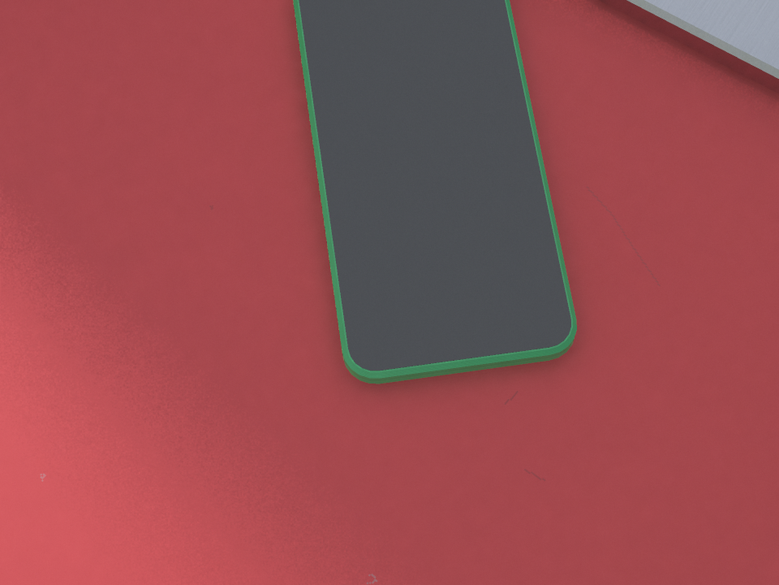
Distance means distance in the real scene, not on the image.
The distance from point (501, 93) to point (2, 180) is 17.5 cm.
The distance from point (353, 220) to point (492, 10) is 9.7 cm.
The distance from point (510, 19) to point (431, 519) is 18.3 cm.
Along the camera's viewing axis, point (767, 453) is 47.7 cm out.
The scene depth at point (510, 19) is 53.5 cm.
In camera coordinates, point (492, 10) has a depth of 53.6 cm.
